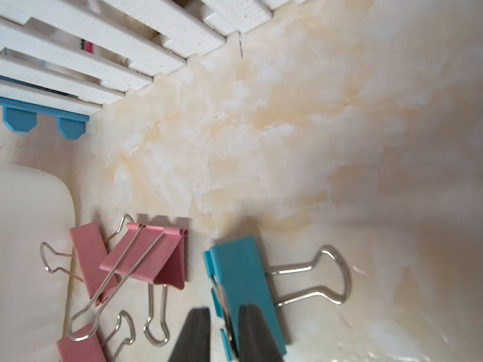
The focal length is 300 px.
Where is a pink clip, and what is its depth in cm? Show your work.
Pixel: (162, 267)
Edges: (141, 280), (151, 225)
Span in pixels = √((151 - 141)² + (280 - 225)²) = 56 px
Real span ≈ 3.4 cm
Depth = focal length · real span / span in pixels = 300 · 3.4 / 56 = 18.2 cm
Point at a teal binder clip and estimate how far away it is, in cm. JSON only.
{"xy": [236, 272], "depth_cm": 13.7}
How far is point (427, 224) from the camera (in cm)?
11.3
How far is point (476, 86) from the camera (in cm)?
10.7
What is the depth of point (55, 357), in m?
0.242
